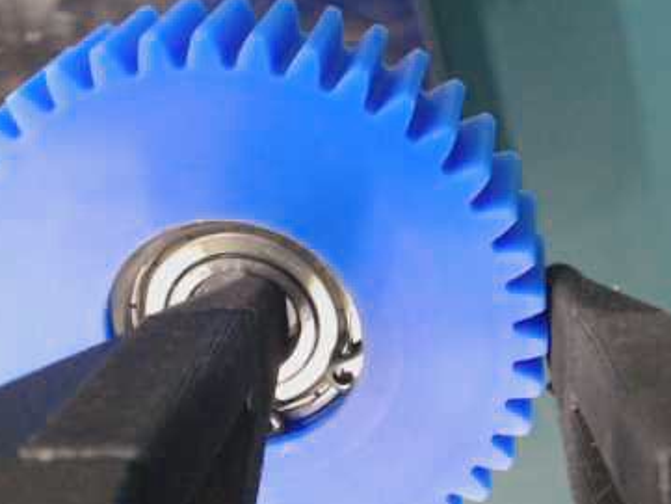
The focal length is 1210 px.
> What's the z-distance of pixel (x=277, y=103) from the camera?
around 14.7 cm
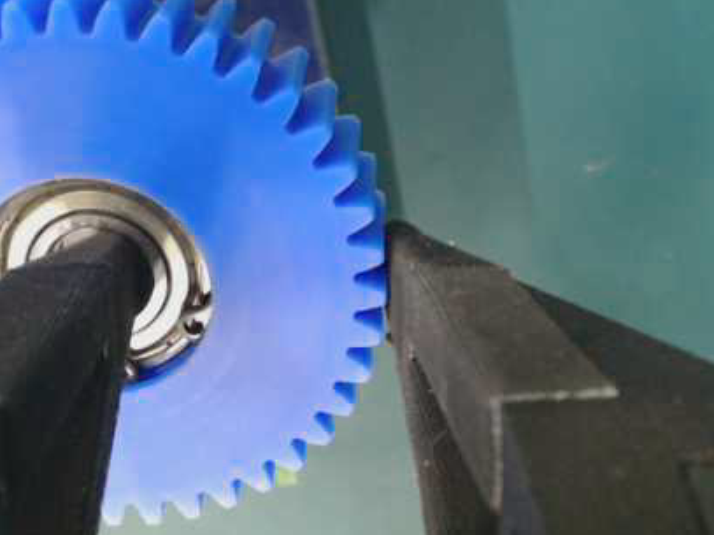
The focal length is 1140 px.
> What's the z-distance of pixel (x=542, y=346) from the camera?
around 10.5 cm
